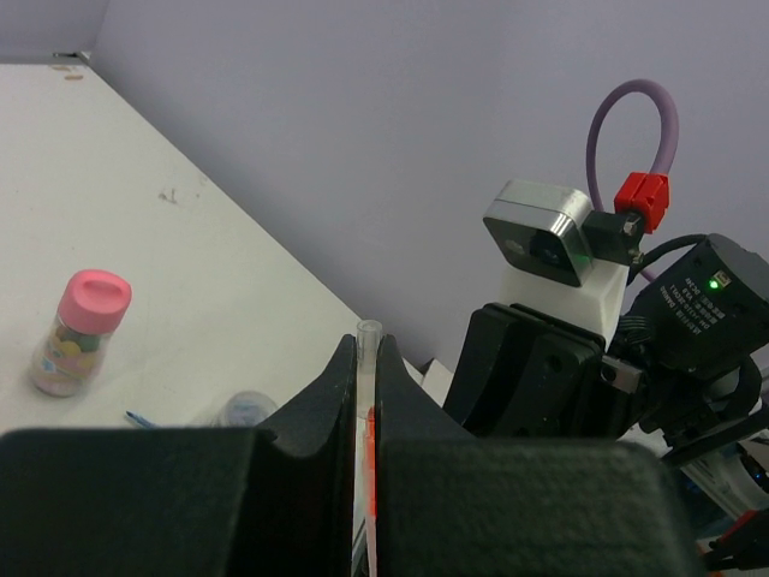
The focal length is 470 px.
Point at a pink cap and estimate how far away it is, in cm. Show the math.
Pixel: (94, 303)
Endpoints: (81, 332), (108, 271)
Apparent span = sqrt((108 - 81)^2 + (332 - 271)^2) = 67 px
True span ≈ 4.8 cm
Depth = focal length * true span / apparent span = 470 * 4.8 / 67 = 33.7 cm
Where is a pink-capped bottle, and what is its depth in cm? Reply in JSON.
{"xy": [67, 360], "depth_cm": 36.0}
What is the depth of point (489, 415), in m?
0.214
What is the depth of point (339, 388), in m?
0.101
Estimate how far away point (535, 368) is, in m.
0.192
